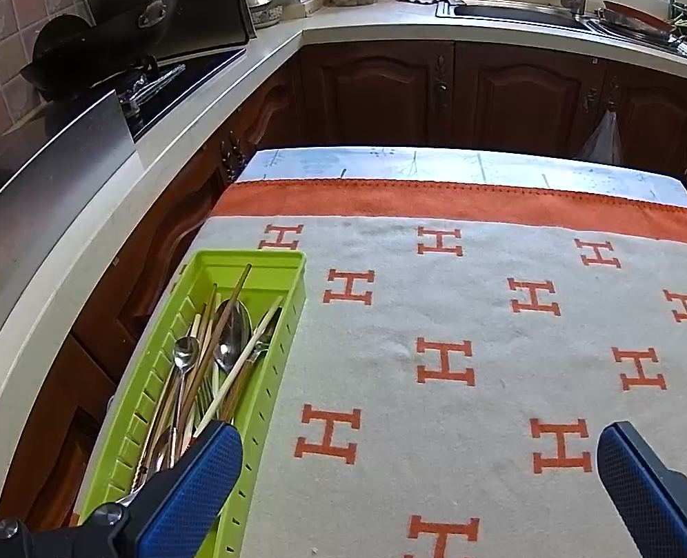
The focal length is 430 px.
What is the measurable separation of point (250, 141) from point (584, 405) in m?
0.687

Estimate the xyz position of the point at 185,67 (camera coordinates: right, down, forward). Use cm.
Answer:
(-33.9, -42.9, 75.2)

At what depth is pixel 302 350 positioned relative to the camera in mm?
364

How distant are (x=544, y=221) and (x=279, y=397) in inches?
13.62

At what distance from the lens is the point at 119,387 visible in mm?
365

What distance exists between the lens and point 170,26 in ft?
2.127

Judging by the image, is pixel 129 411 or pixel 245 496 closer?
pixel 245 496

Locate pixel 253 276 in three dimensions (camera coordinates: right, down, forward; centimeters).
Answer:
(-8.9, -0.3, 41.1)

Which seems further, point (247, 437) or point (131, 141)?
point (131, 141)

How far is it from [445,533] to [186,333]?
28.1 centimetres

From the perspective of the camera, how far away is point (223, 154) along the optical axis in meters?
0.651

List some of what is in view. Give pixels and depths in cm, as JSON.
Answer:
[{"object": "orange-and-cream H-patterned cloth", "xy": [486, 335], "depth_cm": 34.8}]

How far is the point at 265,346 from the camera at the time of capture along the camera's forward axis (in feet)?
1.167

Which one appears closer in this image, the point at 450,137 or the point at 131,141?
the point at 131,141

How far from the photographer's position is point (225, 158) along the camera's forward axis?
25.95 inches

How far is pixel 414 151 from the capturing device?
586 millimetres

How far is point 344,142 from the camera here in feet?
3.504

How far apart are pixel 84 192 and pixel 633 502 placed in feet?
1.700
